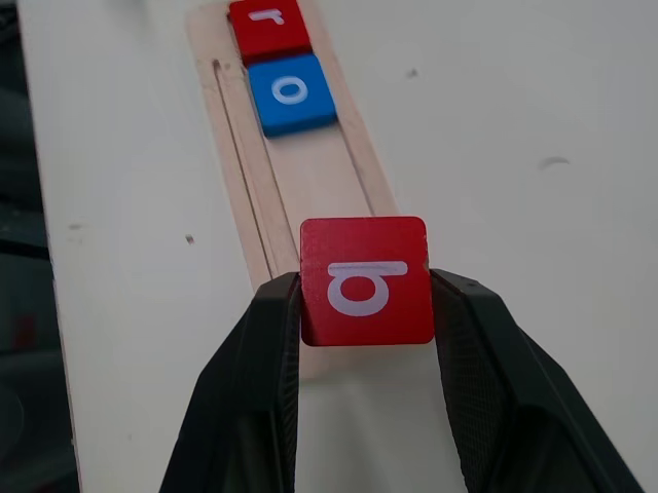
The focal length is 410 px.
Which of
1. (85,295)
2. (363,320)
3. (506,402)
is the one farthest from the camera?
(85,295)

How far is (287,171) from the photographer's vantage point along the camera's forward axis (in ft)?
0.585

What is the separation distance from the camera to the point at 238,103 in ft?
0.611

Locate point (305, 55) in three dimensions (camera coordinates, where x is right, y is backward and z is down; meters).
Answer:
(-0.008, -0.182, -0.086)

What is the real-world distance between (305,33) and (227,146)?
0.203 feet

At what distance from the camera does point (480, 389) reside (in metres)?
0.068

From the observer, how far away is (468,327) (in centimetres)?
7.3

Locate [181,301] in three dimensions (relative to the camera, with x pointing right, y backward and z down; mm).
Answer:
(-58, -164, 23)

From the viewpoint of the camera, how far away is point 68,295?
163 mm

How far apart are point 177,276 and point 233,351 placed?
0.108 meters

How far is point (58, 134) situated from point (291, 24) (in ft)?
0.386

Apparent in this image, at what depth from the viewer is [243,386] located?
0.063 m

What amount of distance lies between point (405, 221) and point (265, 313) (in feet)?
0.148

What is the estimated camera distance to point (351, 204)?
0.176 meters

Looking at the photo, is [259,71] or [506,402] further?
[259,71]

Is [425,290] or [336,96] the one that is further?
[336,96]

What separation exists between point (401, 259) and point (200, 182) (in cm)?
11.3

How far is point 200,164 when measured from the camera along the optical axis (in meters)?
0.182

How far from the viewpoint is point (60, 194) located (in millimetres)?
175

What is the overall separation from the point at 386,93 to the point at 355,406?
5.67 inches

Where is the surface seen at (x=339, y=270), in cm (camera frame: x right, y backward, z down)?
(0.4, -9.9, 0.6)

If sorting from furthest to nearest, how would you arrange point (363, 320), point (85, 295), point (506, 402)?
point (85, 295) > point (363, 320) > point (506, 402)
